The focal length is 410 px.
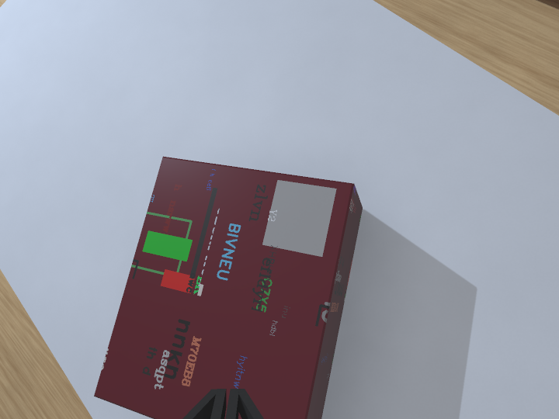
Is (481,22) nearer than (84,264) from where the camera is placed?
Yes

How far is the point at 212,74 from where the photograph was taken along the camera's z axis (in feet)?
0.854

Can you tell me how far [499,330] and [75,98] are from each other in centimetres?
29.4

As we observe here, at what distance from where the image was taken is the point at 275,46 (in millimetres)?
252

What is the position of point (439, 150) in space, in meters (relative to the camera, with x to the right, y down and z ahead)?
(0.082, -0.031, 0.211)

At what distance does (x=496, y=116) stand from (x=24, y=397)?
1.010 ft

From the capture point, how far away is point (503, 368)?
0.181 meters

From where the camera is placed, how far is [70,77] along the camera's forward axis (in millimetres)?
294

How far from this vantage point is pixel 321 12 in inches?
9.80

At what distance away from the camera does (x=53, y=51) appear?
30.4 cm

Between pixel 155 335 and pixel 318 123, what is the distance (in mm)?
139

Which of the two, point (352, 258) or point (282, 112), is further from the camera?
point (282, 112)

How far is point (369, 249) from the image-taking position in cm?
20.9

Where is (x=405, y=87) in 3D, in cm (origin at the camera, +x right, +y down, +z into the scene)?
(6.9, -6.7, 22.4)

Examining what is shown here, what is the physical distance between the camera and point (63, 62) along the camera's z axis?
0.981ft

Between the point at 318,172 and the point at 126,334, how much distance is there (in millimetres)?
125

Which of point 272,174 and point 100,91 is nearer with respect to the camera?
point 272,174

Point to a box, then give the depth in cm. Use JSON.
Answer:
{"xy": [233, 292], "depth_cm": 17.5}
